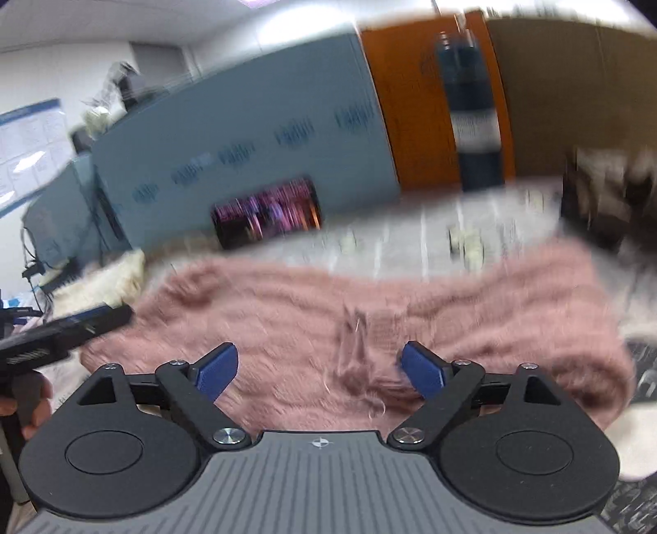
1. camera to the point at column 274, row 158 distance pls
1) 21.9 centimeters 2) 39.0 centimeters 3) 12.3 centimeters
2) 39.0 centimeters
2. distance from camera to the point at column 408, row 141?
1) 76.9 centimeters 2) 143.5 centimeters 3) 22.1 centimeters 4) 41.2 centimeters
4) 41.2 centimeters
3. Verify: the point at column 320, row 130 has smaller depth from the camera than the point at column 88, row 139.
1) No 2) Yes
2) Yes
4. Which one is more distant from the lens: the point at column 65, row 207 or the point at column 339, row 93?
1) the point at column 65, row 207 2) the point at column 339, row 93
1) the point at column 65, row 207
5. How far is the point at column 339, row 93 located from the point at column 408, row 141?
1) 12.9 centimeters 2) 7.5 centimeters
1) 12.9 centimeters
6. Along the viewing direction, how far away is the point at column 194, row 93?
1) 151.0 centimeters 2) 55.8 centimeters 3) 33.9 centimeters 4) 91.8 centimeters
3) 33.9 centimeters
